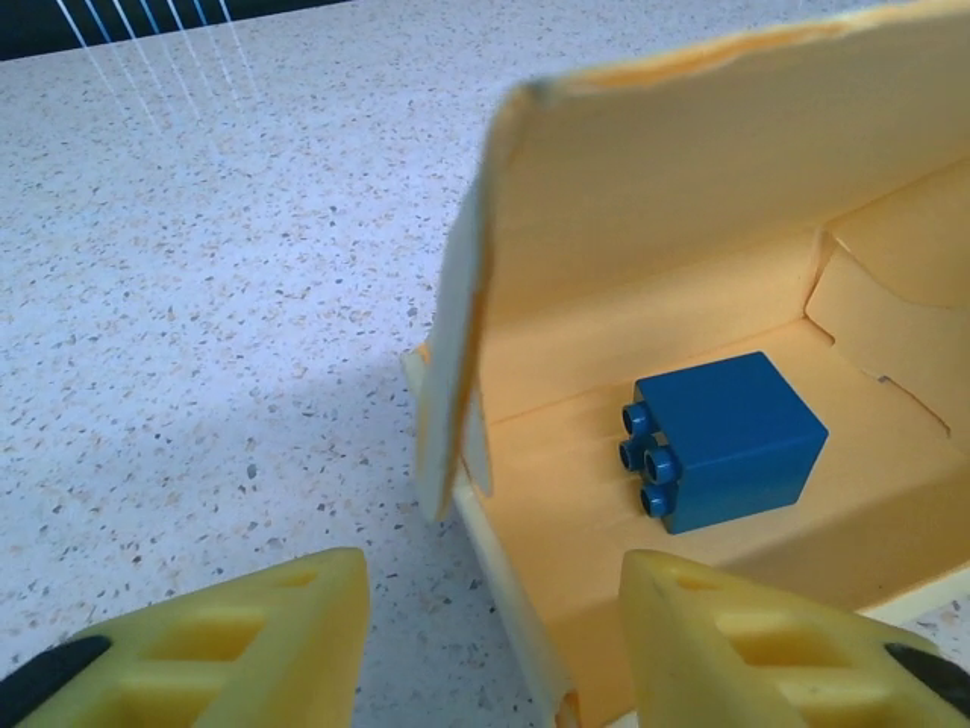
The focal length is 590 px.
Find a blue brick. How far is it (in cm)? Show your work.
Location: (728, 440)
Opposite edges: (624, 466), (815, 416)
Apparent size = sqrt((815 - 624)**2 + (466 - 416)**2) = 197 px
True size ~ 5.3 cm
Distance = focal length * true size / apparent size = 590 * 5.3 / 197 = 15.9 cm
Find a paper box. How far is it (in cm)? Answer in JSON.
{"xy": [667, 197], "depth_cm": 11.5}
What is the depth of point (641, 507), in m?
0.176
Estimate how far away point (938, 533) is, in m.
0.165
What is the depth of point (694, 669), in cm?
6.2
